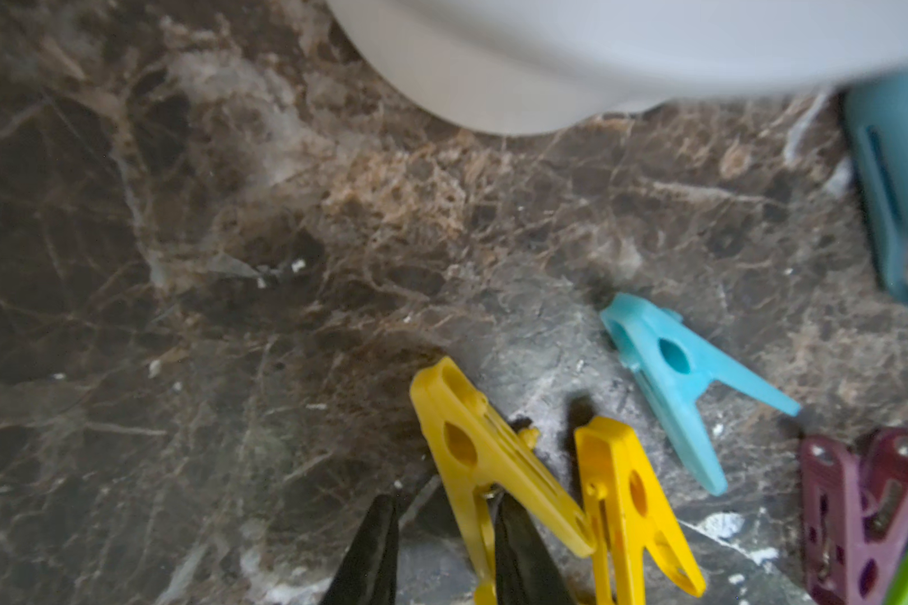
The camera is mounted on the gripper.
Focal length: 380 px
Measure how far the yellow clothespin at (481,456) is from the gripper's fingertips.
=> 23 millimetres.
